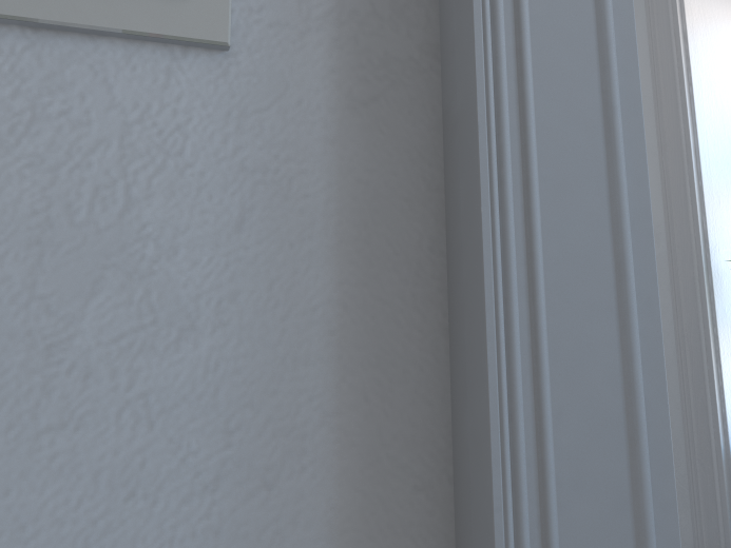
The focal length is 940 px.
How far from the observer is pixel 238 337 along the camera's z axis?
471 millimetres

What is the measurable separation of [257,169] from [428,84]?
114 millimetres

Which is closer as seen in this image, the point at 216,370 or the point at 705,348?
the point at 216,370

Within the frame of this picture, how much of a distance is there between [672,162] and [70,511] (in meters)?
3.00

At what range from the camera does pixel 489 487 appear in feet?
1.44

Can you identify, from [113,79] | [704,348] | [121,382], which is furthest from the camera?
[704,348]

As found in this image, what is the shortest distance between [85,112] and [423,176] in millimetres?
180

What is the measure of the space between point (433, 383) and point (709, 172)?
110 inches

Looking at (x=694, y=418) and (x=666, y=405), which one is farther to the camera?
(x=694, y=418)

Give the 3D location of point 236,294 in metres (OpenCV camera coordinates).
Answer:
(-0.06, 0.01, 0.47)

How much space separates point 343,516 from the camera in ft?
1.53

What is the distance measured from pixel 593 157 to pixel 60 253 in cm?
28

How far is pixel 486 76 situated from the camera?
484 mm

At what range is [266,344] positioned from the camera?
1.55 ft

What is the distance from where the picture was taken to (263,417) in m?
0.46

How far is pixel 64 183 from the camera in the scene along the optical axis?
0.46 meters

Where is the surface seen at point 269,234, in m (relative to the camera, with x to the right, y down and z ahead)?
(-0.05, -0.02, 0.49)

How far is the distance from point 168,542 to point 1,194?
183mm

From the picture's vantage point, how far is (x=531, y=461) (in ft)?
1.47

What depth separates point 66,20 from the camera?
1.55 feet

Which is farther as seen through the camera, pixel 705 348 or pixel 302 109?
pixel 705 348

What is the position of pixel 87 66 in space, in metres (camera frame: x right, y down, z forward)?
(-0.14, -0.11, 0.48)

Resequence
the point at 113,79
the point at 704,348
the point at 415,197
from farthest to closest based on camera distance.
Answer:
the point at 704,348
the point at 415,197
the point at 113,79
